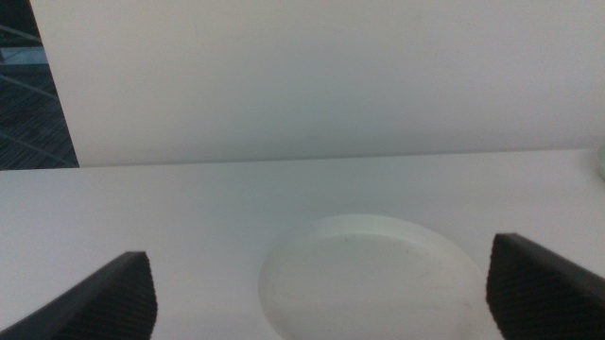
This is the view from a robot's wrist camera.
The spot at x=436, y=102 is 0.053 m above the table.
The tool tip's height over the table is 0.180 m.
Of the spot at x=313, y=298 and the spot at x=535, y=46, the spot at x=535, y=46 is higher.
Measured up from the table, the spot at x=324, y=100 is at 0.063 m.
